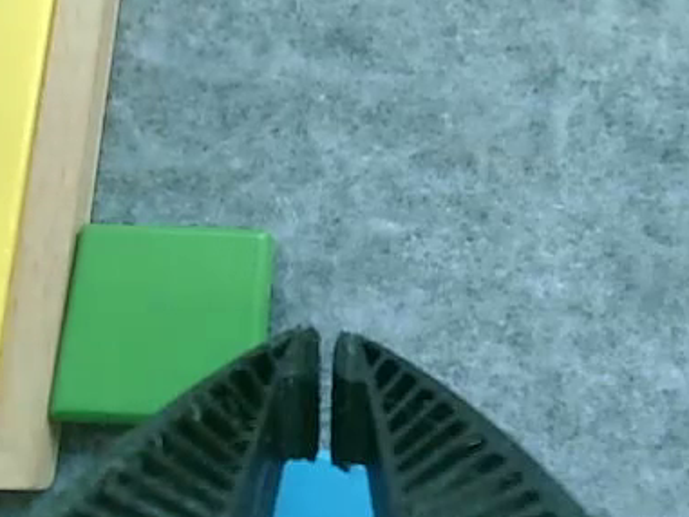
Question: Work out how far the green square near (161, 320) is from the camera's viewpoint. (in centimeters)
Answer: 14.7

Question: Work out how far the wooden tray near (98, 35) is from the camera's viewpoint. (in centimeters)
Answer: 16.4

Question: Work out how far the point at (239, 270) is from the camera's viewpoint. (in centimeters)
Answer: 14.9

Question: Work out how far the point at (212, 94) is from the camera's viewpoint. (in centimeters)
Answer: 16.6

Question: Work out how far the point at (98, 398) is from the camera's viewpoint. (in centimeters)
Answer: 14.4

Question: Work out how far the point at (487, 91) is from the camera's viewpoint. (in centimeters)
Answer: 16.4

